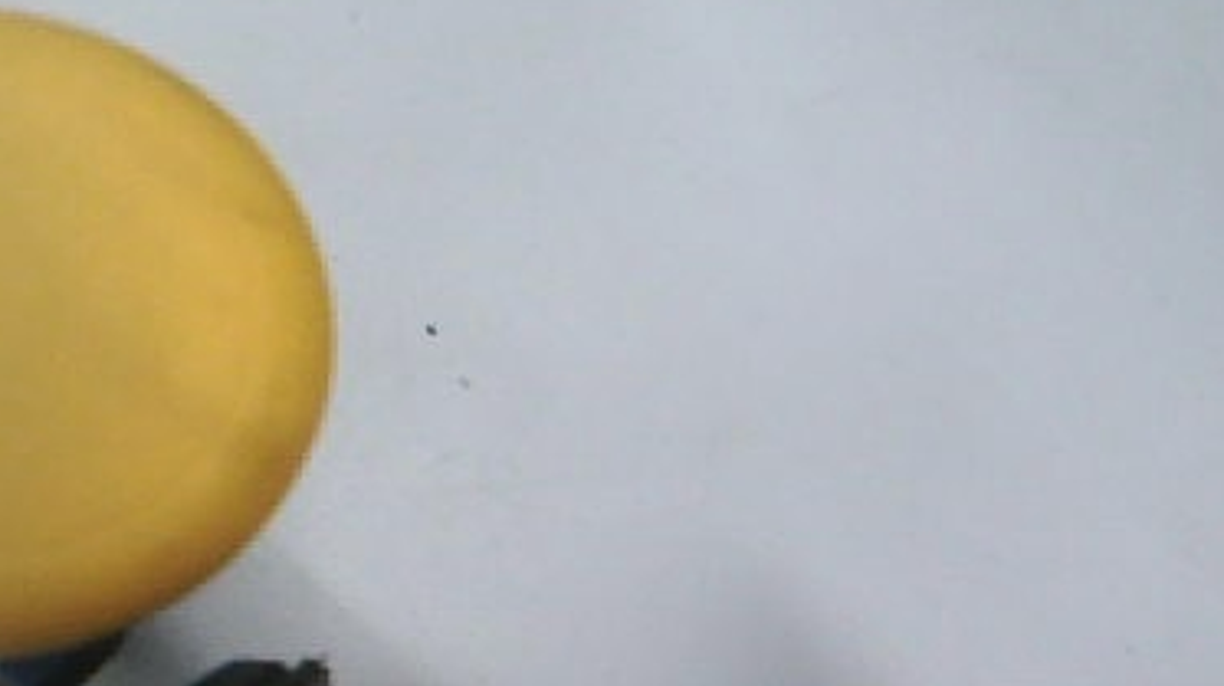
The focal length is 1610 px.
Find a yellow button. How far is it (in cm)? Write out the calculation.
Position in the image: (60, 316)
Edges: (59, 24), (59, 644)
Size in the image = 644 − 24 = 620 px
True size ≈ 3.7 cm
Depth = focal length × true size / size in the image = 1610 × 3.7 / 620 = 9.6 cm
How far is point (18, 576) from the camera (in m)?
0.090
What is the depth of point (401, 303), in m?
0.180
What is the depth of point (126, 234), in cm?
9.6
